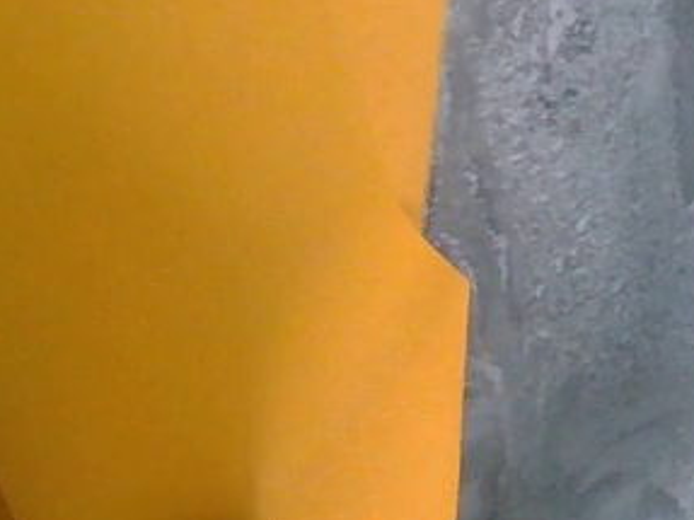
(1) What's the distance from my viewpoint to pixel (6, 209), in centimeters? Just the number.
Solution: 6.6
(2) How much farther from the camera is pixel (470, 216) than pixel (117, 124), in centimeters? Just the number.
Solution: 5.1
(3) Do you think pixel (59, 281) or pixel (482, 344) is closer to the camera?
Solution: pixel (59, 281)
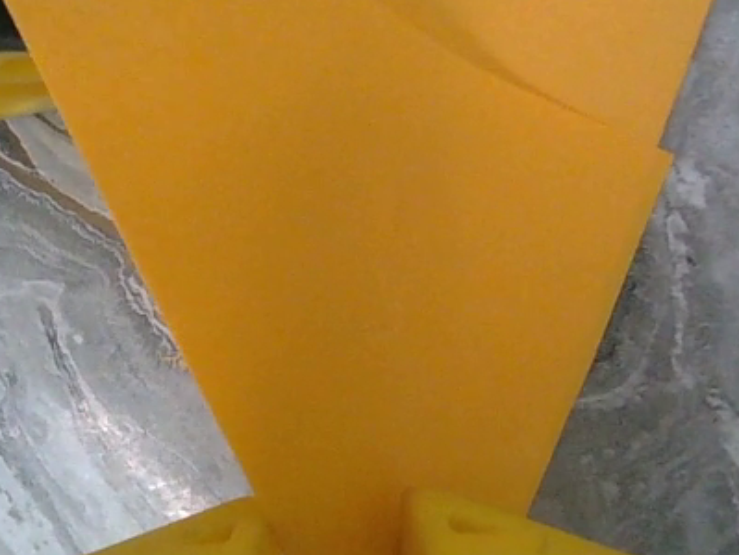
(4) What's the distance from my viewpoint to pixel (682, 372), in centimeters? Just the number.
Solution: 9.7
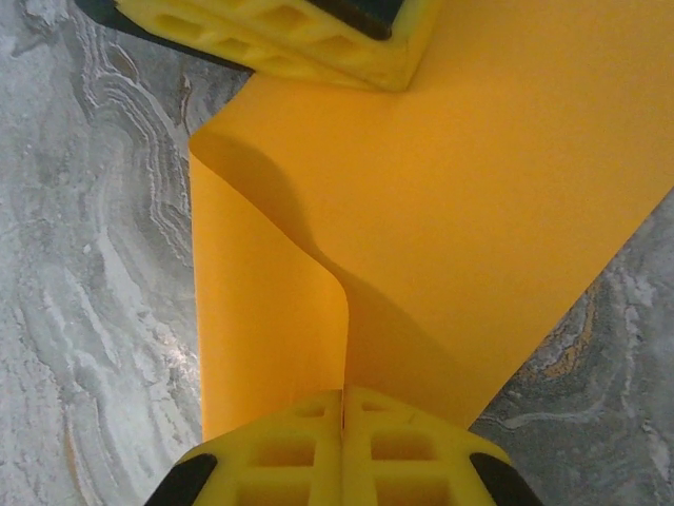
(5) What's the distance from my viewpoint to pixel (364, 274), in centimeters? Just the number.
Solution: 10.0
